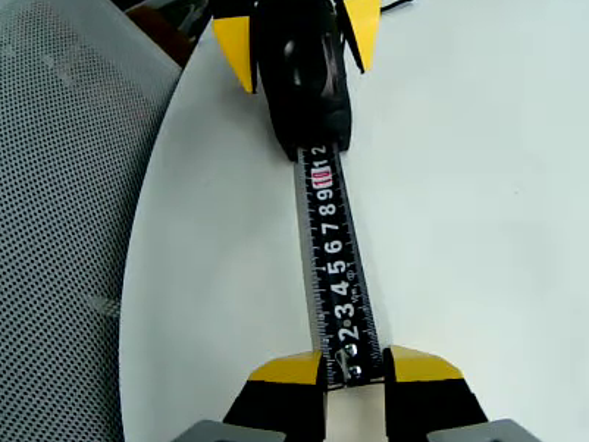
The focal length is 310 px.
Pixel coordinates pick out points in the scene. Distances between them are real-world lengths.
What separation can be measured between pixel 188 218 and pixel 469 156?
174mm

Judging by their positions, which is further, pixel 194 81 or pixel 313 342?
pixel 194 81

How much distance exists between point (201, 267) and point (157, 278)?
0.031 metres

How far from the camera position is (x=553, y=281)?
11.6cm

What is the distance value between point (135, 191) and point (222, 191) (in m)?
0.098

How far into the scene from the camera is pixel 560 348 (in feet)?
0.326

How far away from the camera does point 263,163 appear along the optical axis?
7.53 inches

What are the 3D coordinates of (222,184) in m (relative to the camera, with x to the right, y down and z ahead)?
(-0.045, -0.022, 0.191)

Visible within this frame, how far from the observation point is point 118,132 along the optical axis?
22.5 cm

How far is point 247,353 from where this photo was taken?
0.454 feet

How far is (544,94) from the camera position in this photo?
17.3 cm

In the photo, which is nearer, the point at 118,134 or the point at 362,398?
the point at 362,398

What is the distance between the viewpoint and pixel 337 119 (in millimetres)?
157

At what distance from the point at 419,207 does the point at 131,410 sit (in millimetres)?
197

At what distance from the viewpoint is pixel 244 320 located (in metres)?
0.147

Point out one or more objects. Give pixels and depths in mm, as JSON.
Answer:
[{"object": "blade", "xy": [331, 254], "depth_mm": 136}]

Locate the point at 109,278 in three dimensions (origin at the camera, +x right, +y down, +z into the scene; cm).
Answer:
(-13.4, 4.1, 19.3)

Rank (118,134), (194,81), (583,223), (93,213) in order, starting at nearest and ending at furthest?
(583,223), (93,213), (118,134), (194,81)
